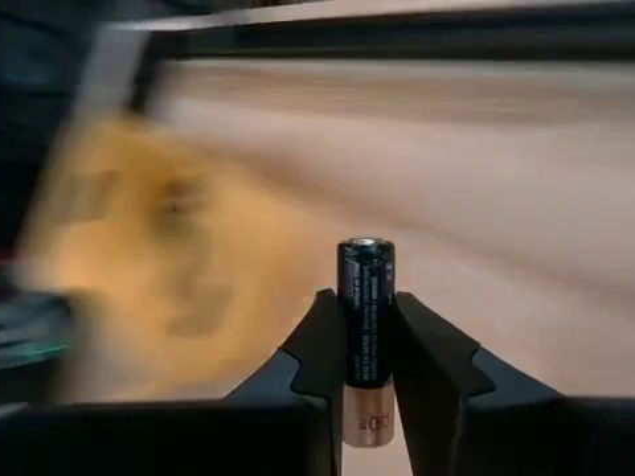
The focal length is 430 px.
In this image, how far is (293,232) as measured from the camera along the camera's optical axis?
0.881 ft

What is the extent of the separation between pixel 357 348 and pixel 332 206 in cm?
16.3

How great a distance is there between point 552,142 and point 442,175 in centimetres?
5.0

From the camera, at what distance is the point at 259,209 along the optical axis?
26.6 cm

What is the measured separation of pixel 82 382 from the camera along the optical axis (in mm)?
403

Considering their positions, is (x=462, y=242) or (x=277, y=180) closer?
(x=462, y=242)

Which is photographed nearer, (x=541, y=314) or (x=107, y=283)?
(x=541, y=314)

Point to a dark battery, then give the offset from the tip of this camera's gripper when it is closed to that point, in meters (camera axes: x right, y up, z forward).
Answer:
(363, 311), offset (-0.004, 0.003, -0.014)

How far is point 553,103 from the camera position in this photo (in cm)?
18.3

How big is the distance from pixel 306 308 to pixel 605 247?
152 mm

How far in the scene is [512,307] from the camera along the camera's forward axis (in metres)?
0.180

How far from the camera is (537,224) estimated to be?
0.179m

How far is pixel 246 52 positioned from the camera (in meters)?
0.336

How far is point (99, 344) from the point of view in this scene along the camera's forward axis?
15.55 inches

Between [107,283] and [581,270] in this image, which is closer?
[581,270]

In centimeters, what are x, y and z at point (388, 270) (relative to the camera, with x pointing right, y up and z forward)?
(1.6, -0.7, 9.7)

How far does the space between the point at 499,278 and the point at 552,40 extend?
4.19 inches

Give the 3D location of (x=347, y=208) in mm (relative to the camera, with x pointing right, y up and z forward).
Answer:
(17, 17, 245)
